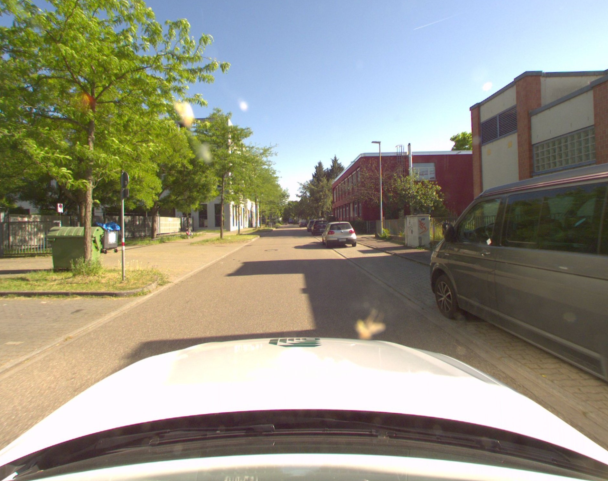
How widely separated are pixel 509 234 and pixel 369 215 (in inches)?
1264

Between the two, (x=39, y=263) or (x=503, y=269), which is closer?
(x=503, y=269)

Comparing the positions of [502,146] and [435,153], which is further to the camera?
[435,153]

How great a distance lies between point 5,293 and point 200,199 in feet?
85.8

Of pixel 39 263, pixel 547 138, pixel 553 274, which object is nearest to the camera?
pixel 553 274

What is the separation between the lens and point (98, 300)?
655 cm

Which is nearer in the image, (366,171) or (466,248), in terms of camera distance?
(466,248)

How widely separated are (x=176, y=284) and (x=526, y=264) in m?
7.48

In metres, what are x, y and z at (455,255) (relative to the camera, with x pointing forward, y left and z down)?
(4.60, -2.16, 0.20)

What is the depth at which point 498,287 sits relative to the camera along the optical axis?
3.71 meters

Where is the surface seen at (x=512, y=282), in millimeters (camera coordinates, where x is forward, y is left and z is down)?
(3471, -2209, 430)

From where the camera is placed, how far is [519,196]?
3.46 m

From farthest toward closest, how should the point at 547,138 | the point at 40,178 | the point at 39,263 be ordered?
the point at 40,178, the point at 39,263, the point at 547,138

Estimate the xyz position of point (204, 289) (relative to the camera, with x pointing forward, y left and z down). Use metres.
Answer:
(7.36, 2.37, 1.12)

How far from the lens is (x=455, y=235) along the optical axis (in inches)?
187

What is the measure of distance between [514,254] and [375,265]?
24.1 feet

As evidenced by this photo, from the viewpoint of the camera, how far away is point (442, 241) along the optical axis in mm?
5014

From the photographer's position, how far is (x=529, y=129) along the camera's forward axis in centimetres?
1079

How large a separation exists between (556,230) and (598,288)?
25.0 inches

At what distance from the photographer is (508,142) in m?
11.9

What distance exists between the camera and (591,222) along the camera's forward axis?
2.63 metres

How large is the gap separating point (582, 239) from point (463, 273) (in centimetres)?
183

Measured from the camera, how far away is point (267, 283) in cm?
782
